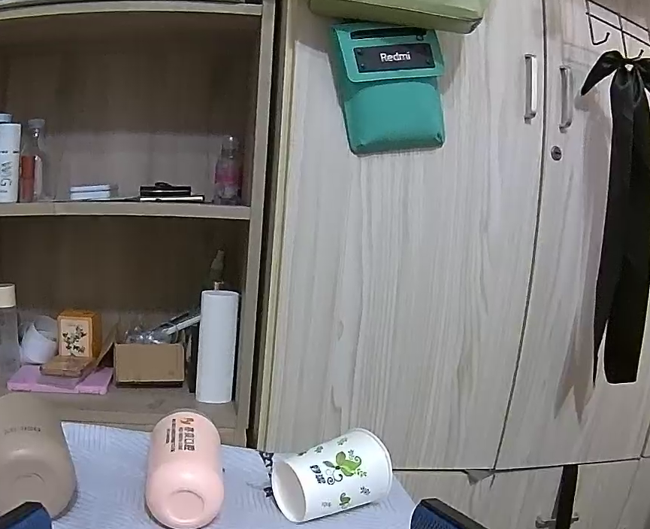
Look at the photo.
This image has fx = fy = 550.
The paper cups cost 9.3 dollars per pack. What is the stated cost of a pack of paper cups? A pack of paper cups costs 9.3 dollars.
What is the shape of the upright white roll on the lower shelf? Cylindrical
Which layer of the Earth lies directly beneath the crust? The mantle lies directly beneath the Earth's crust.
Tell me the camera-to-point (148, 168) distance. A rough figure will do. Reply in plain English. From the lens, point (148, 168) is about 101 cm away.
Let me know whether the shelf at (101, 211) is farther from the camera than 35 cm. yes
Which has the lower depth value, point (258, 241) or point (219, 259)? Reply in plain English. Depth-wise, of point (258, 241) and point (219, 259), the nearer is point (258, 241).
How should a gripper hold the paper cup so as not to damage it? Gently, without crushing its sides
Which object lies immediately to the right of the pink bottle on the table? The white paper cup with a green design
